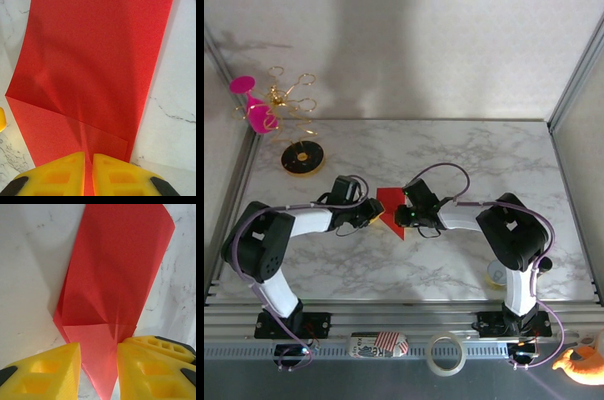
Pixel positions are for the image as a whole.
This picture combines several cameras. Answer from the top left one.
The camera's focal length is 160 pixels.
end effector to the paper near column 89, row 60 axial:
2.7 cm.
